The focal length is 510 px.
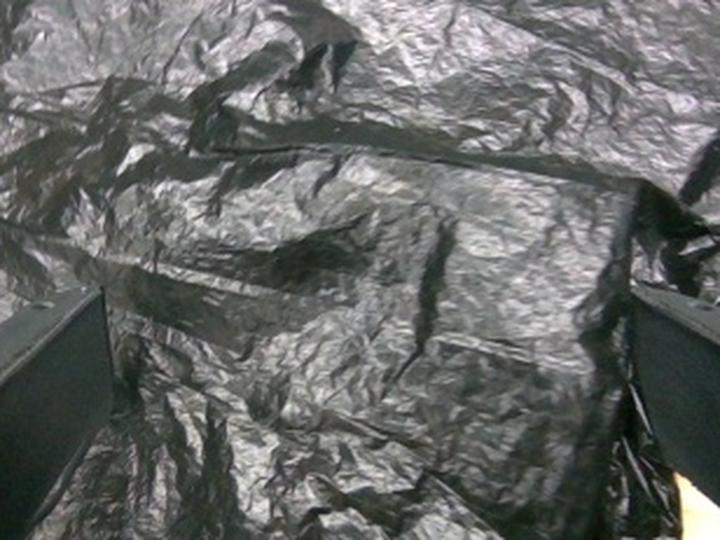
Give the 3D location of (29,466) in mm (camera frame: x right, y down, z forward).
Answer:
(-50, 30, 71)

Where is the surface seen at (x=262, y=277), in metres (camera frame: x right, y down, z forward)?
(-0.032, 0.002, 0.164)

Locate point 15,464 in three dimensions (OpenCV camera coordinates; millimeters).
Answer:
(-49, 28, 68)

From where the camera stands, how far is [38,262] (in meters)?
0.165

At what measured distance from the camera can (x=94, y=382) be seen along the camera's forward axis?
89mm

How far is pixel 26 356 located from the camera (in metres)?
0.070

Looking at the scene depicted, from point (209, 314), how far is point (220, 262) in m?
0.017

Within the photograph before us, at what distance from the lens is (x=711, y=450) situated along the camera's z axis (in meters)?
0.076

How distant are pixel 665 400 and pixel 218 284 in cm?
12.3

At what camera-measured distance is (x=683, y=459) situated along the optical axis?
0.081 meters

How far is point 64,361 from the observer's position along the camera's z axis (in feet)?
0.261

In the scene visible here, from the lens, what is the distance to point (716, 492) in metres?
0.075

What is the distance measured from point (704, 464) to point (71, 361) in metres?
0.099

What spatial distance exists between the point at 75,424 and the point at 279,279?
0.286 ft

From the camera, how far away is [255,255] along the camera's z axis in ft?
0.535

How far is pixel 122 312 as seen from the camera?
16.1 centimetres
